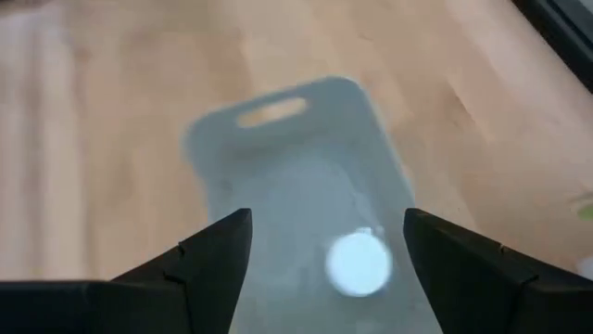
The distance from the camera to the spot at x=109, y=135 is 12 inches.
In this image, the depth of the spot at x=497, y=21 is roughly 12 inches.
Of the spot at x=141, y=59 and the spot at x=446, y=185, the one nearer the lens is the spot at x=446, y=185.
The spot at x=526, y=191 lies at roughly 10 inches from the camera.
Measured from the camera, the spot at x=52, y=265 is 11 inches away.
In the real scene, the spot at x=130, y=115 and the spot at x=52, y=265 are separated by 6 inches, point to point.
